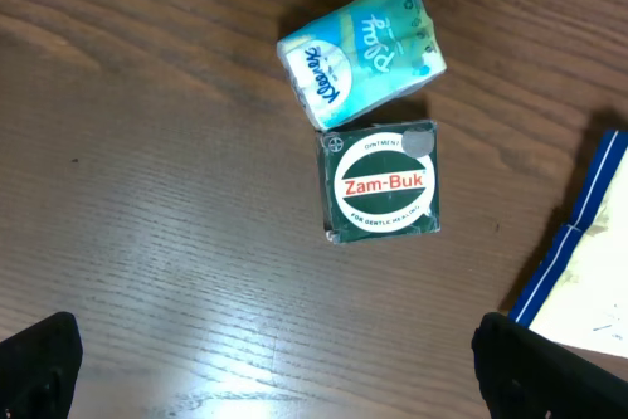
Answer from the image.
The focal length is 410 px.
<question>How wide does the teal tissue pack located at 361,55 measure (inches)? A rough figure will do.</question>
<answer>2 inches wide.</answer>
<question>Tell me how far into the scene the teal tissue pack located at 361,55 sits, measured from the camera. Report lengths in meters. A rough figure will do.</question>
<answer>Its depth is about 0.20 meters.</answer>
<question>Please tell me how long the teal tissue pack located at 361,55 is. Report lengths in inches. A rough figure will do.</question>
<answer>Best guess, 3 inches.</answer>
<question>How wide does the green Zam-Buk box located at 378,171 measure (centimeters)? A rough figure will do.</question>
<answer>Just about 6 centimeters.</answer>
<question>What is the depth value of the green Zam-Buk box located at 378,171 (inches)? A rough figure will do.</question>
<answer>Close to 9 inches.</answer>
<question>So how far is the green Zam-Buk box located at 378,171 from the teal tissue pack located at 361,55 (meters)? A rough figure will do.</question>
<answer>Best guess: 0.06 meters.</answer>
